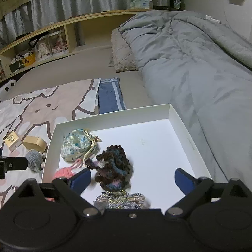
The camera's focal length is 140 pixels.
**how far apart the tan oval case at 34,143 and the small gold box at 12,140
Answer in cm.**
Around 12.4 cm.

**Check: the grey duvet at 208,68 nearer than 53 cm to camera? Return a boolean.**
True

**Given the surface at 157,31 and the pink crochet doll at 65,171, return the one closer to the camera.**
The pink crochet doll at 65,171 is nearer the lens.

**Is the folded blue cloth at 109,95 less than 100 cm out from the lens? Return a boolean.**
True

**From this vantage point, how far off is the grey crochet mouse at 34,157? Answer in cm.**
That's 30.1 cm.

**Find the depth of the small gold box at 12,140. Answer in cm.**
Around 36.1 cm.

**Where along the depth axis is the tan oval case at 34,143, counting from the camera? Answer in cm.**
The tan oval case at 34,143 sits about 33.7 cm away.

